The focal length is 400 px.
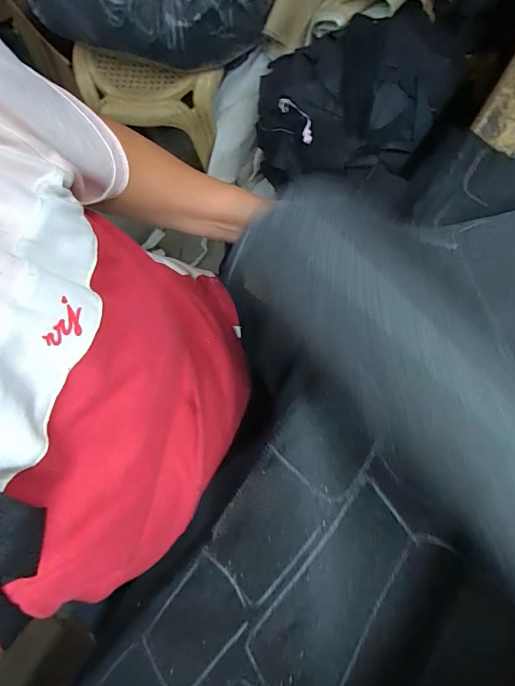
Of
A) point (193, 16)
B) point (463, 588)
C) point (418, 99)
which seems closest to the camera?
point (463, 588)

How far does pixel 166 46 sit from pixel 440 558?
0.90 m

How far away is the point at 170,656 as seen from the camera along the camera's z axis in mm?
360

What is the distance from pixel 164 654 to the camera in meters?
0.36

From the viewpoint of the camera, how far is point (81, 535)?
0.25 meters

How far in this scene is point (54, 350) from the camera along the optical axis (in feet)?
0.67

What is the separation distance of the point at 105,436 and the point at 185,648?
229 mm

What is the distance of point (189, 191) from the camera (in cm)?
36.6

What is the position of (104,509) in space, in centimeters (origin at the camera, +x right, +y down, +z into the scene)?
(-9.5, 10.2, 25.7)

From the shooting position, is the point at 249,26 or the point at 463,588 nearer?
the point at 463,588

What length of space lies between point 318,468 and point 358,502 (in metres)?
0.04

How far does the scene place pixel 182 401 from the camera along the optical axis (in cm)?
31.8

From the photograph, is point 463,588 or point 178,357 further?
point 463,588

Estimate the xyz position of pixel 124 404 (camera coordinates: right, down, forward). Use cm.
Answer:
(-8.1, 3.7, 25.2)

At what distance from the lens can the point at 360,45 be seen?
640mm

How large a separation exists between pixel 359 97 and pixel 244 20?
343 mm

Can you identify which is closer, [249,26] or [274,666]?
[274,666]

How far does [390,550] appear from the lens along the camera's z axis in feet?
1.06

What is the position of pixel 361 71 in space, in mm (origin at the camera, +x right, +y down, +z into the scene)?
(171, -446, 632)

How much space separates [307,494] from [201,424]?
10.4 centimetres

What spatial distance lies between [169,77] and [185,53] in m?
0.11

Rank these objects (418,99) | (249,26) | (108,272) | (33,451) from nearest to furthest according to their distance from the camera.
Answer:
(33,451) < (108,272) < (418,99) < (249,26)

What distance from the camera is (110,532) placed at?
26.4 centimetres
